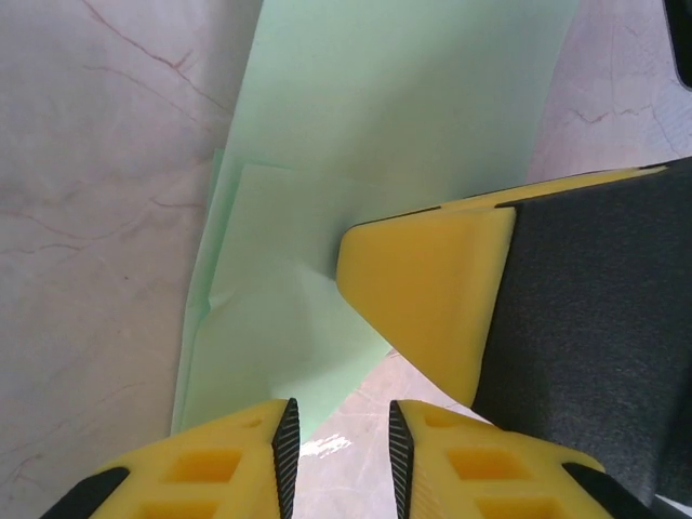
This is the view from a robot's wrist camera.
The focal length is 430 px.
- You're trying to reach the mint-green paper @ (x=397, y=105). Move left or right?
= right
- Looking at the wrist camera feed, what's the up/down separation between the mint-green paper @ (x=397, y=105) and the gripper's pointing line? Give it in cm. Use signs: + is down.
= -6.2
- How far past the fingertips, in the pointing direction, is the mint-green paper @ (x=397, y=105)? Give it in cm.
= 3.4
